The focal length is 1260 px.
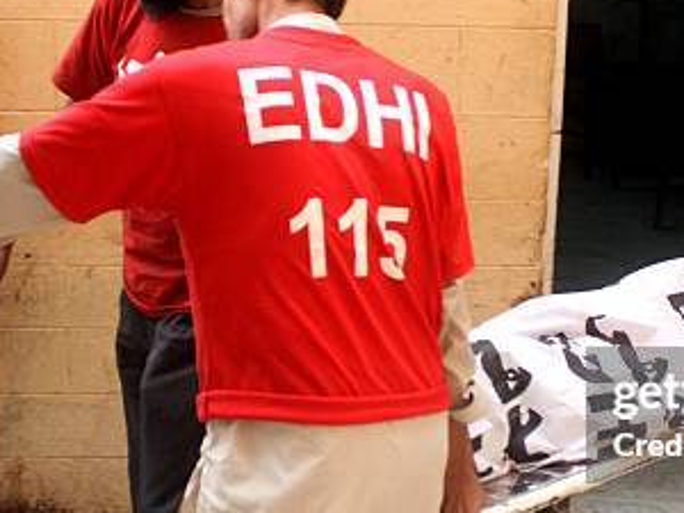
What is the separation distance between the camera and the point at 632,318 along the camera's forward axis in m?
2.84

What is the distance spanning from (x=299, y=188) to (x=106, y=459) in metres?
2.03

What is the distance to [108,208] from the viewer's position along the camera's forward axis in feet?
6.20

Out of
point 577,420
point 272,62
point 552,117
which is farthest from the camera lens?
point 552,117

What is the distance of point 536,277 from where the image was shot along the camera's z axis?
3546mm

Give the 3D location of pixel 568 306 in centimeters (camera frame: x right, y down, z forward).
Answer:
(52, 12, 286)

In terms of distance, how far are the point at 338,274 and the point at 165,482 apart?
2.98ft

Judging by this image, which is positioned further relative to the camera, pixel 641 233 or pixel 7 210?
pixel 641 233

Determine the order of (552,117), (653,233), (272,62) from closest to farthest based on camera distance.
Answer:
(272,62)
(552,117)
(653,233)

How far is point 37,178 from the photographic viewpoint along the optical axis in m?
1.86

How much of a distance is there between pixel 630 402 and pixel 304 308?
1148 mm

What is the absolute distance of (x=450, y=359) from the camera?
2.11 metres

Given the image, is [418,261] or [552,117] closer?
[418,261]

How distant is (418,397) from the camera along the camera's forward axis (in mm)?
1958

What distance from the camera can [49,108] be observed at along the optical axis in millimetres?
3422

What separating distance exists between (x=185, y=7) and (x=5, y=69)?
3.36 ft

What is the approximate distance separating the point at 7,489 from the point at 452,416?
6.27 ft

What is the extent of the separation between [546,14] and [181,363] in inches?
59.1

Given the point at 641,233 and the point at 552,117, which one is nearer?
the point at 552,117

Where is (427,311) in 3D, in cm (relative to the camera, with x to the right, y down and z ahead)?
(14, 9, 201)

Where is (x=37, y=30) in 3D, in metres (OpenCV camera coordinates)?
(-0.79, -0.59, 3.37)

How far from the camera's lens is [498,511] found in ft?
8.17

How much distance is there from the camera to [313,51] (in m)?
1.92
